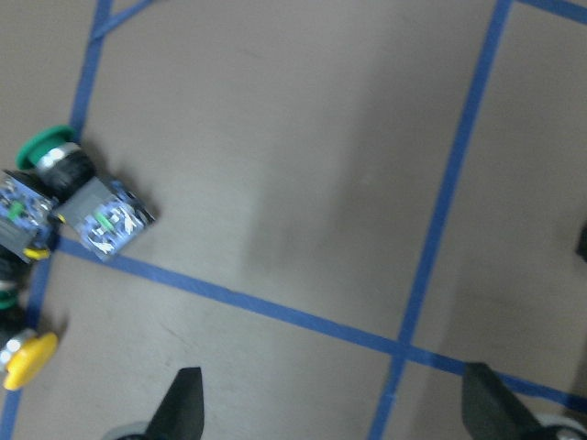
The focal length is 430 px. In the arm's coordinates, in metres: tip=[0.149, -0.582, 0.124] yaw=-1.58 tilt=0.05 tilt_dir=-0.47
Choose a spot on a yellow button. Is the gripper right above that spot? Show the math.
Yellow button: at (38, 350)
Going straight down, the gripper lands at: (312, 294)
Error right in the image ≈ -0.170 m
Error up in the image ≈ -0.025 m
Image right, in the arm's axes = (cos(yaw), sin(yaw)) = (cos(-1.58), sin(-1.58)) = (-0.009, -1.000)
Image up, in the arm's axes = (-sin(yaw), cos(yaw)) = (1.000, -0.009)
Move = error right × image right + error up × image up = -0.170 × (-0.009, -1.000) + (-0.025) × (1.000, -0.009) = (-0.023, 0.170) m
Goal = tip + move = (0.149, -0.582) + (-0.023, 0.170) = (0.126, -0.412) m
Length of the move = √((-0.023)² + 0.170²) = 0.172 m
Lined up (within 0.02 m)? 0.172 ≥ 0.02, so no
